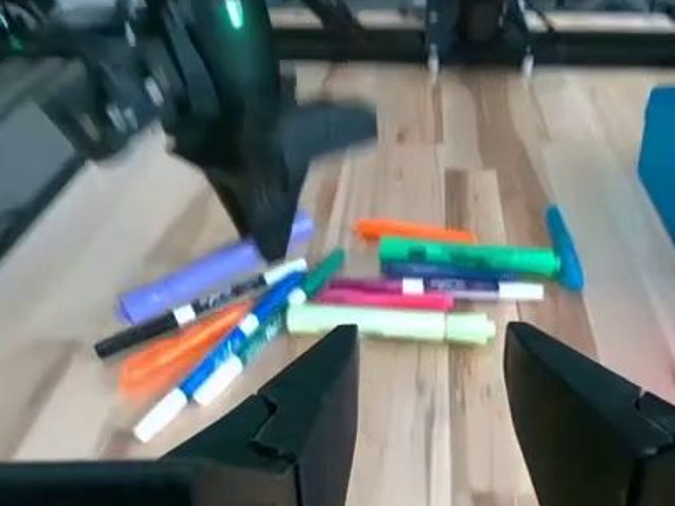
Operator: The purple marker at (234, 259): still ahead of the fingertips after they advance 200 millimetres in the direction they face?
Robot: yes
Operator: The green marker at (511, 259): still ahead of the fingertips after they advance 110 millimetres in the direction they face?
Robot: yes
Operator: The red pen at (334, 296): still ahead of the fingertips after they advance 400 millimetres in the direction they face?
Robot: no
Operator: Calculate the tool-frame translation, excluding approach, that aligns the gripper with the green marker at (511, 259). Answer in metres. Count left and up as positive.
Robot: [-0.072, -0.076]
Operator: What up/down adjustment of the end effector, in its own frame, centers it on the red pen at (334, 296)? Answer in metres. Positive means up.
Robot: -0.092
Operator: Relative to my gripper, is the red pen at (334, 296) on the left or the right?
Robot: left
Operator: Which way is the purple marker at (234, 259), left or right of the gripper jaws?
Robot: left
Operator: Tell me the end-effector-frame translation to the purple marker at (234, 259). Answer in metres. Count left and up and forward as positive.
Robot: [0.115, -0.078, 0.245]
